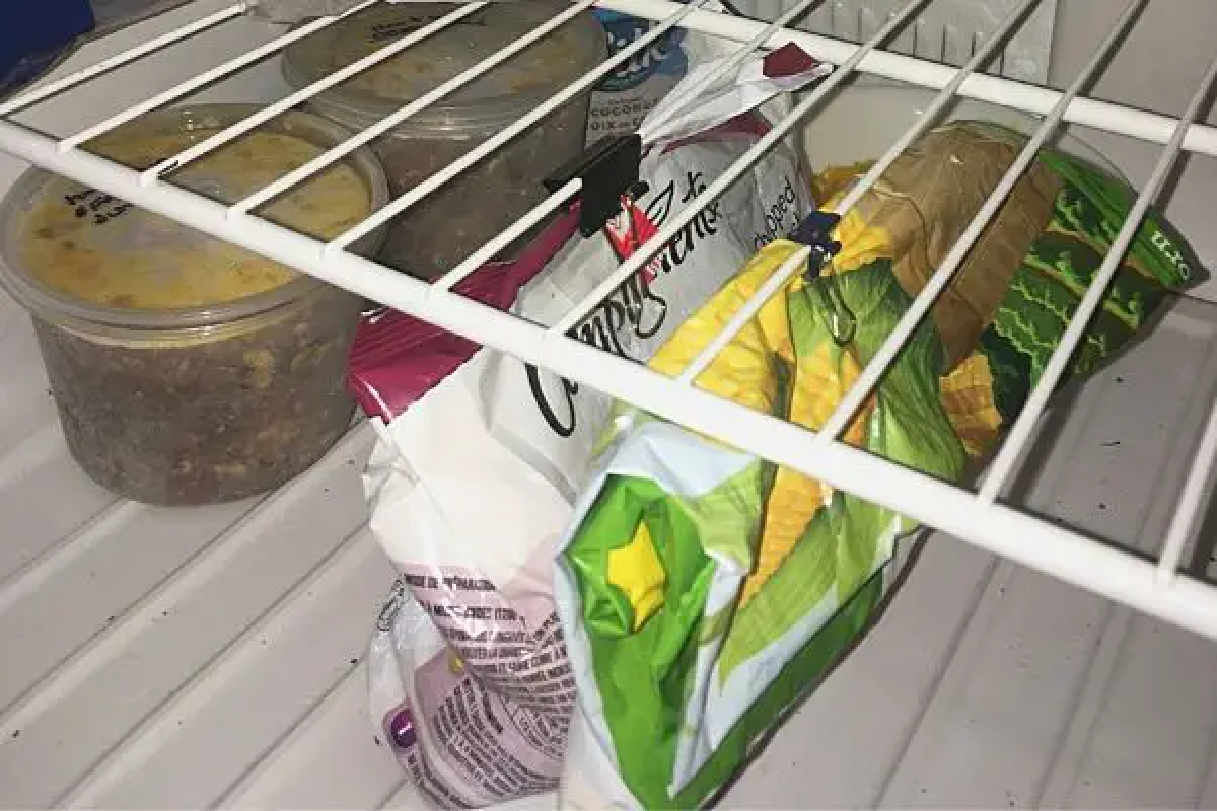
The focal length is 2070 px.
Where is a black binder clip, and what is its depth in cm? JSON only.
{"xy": [822, 280], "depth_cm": 59.9}
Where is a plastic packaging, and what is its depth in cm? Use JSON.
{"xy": [518, 475], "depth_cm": 62.8}
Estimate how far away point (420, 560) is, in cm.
62.8
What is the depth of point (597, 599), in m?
0.55
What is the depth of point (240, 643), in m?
0.73
